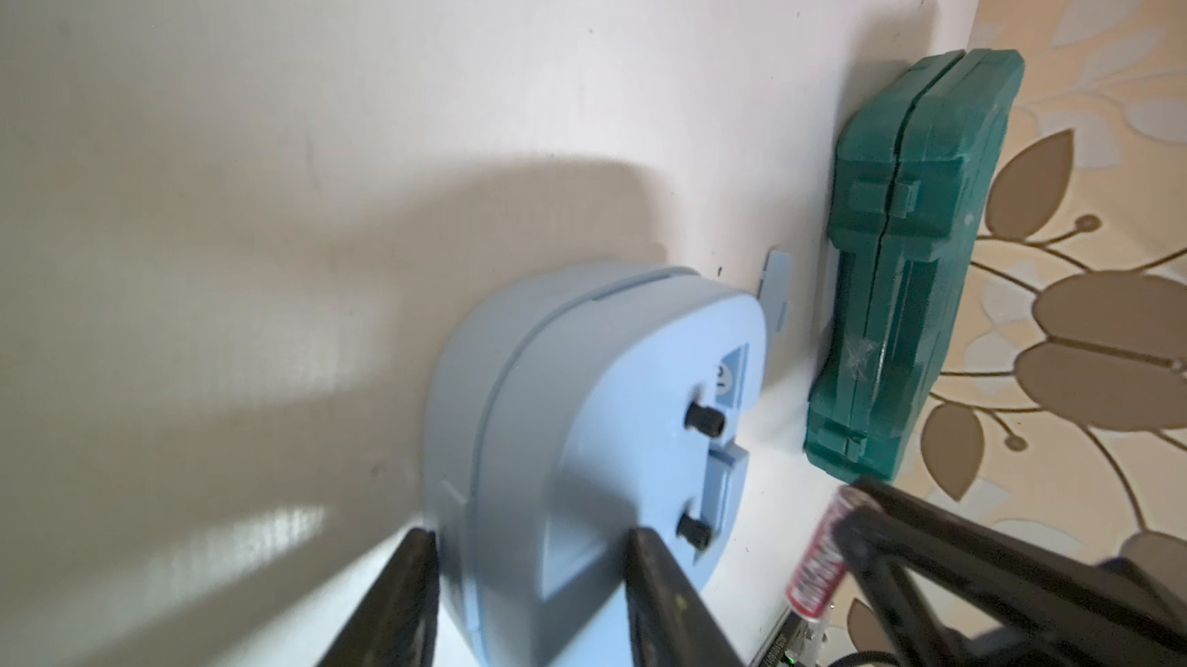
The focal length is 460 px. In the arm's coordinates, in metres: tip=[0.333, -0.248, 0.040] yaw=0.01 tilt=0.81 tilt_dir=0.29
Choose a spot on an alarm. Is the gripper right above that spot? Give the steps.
Alarm: at (552, 394)
Going straight down, the gripper lands at: (532, 551)
Offset right in the picture ≈ -0.002 m
Offset up in the picture ≈ 0.037 m
Picture right, in the arm's axes = (cos(yaw), sin(yaw)) = (cos(0.01), sin(0.01)) = (1.000, 0.010)
Picture up, in the arm's axes = (-sin(yaw), cos(yaw)) = (-0.010, 1.000)
Move = offset right · picture right + offset up · picture up = -0.002 · (1.000, 0.010) + 0.037 · (-0.010, 1.000) = (-0.002, 0.037) m
New position = tip + move = (0.333, -0.248) + (-0.002, 0.037) = (0.331, -0.211) m
Distance to move = √((-0.002)² + 0.037²) = 0.037 m
Lined up (within 0.02 m)? 0.037 ≥ 0.02, so no
